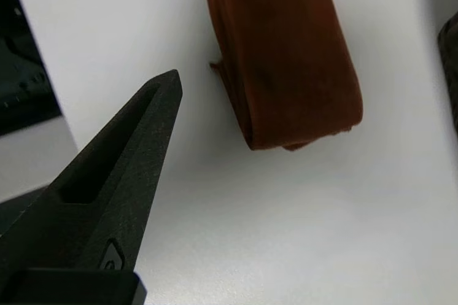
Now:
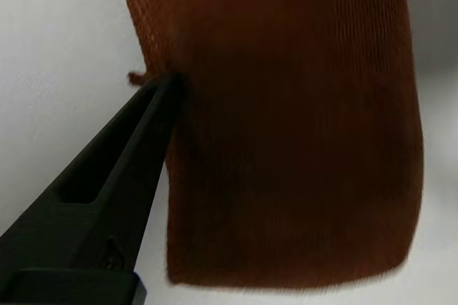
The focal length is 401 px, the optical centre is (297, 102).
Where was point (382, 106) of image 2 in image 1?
[325, 60]
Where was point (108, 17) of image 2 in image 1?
[185, 42]
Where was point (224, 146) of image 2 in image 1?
[255, 84]
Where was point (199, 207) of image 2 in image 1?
[246, 115]
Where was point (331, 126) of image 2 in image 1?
[304, 70]
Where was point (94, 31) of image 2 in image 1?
[178, 49]
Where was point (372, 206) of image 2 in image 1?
[331, 106]
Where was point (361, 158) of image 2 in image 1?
[321, 84]
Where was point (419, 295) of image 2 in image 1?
[374, 209]
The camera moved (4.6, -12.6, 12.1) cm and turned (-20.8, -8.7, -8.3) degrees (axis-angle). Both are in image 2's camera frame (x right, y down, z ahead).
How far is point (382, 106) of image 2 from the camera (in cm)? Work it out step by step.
Same point in image 1: (325, 60)
Lens distortion: small
With the camera's turn undone = (325, 60) rotated by (20.8, 8.7, 8.3) degrees = (413, -93)
Disparity in y = -93 − 106 = -199 px
Pixels from centre = -93 − 102 = -195 px
Depth = (focal length × move down − pixels from centre × move ahead) ÷ disparity = (401 × (-12.6) − (-195) × 12.1) ÷ (-199) = (-5052.6 − (-2359.5)) ÷ (-199) = -2693.1 ÷ (-199) = 13.5 cm
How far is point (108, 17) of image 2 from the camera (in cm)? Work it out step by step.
Same point in image 1: (185, 42)
Lens distortion: small
With the camera's turn undone = (185, 42) rotated by (20.8, 8.7, 8.3) degrees = (260, -132)
Disparity in x = 260 − 108 = 152 px
Pixels from centre = 260 − 297 = -37 px
Depth = (focal length × move right − pixels from centre × move ahead) ÷ disparity = (401 × 4.6 − (-37) × 12.1) ÷ 152 = (1844.6 − (-447.7)) ÷ 152 = 2292.3 ÷ 152 = 15.1 cm
